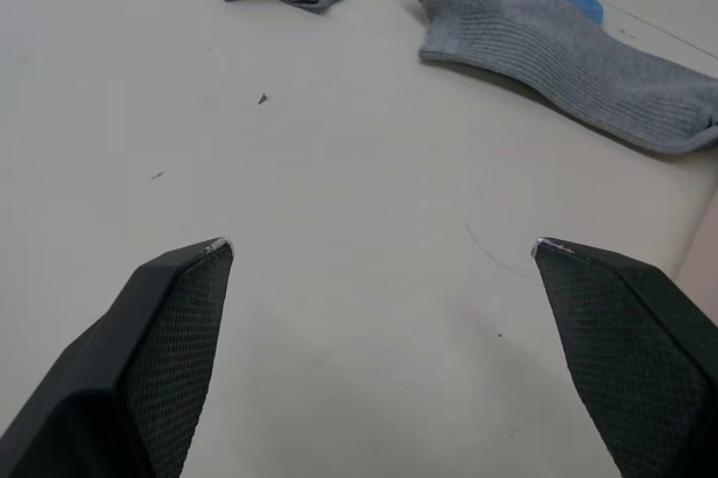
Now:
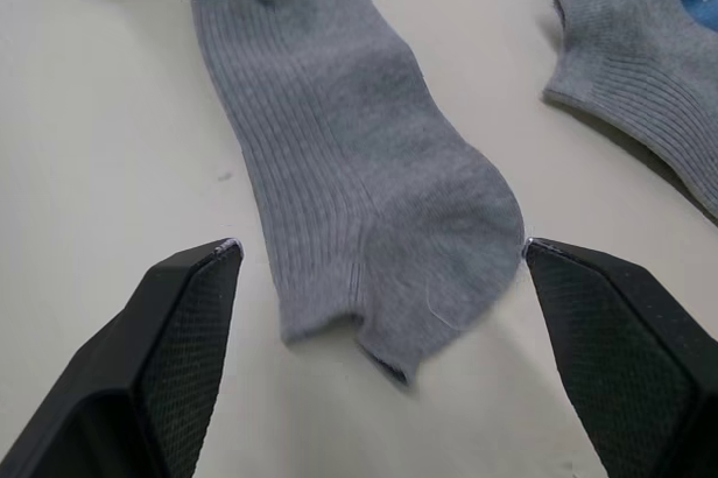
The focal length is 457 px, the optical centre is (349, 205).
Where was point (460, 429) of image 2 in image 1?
[407, 318]
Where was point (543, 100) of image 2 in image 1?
[421, 62]
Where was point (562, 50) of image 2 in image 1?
[427, 22]
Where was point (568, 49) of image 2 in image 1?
[431, 20]
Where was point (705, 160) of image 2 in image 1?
[559, 77]
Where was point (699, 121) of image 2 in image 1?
[546, 49]
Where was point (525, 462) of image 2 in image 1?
[465, 329]
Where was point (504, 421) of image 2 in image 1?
[441, 303]
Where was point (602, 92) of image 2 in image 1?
[465, 45]
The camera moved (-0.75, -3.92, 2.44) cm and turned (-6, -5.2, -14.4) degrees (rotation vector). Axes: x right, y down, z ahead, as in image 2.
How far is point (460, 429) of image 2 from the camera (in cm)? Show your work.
In image 1: (407, 318)
Lens distortion: small
Without the rotation = (407, 318) rotated by (6, 5.2, 14.4) degrees = (424, 286)
Shift in y = 286 − 429 = -143 px
Pixels from centre = 286 − 205 = 81 px
Depth = (focal length × move down − pixels from centre × move ahead) ÷ shift = (457 × (-3.92) − 81 × 2.44) ÷ (-143) = (-1791.44 − 197.64) ÷ (-143) = -1989.08 ÷ (-143) = 13.9 cm
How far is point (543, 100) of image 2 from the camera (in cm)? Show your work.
In image 1: (421, 62)
Lens distortion: small
Without the rotation = (421, 62) rotated by (6, 5.2, 14.4) degrees = (509, 34)
Shift in y = 34 − 100 = -66 px
Pixels from centre = 34 − 205 = -171 px
Depth = (focal length × move down − pixels from centre × move ahead) ÷ shift = (457 × (-3.92) − (-171) × 2.44) ÷ (-66) = (-1791.44 − (-417.24)) ÷ (-66) = -1374.2 ÷ (-66) = 20.8 cm
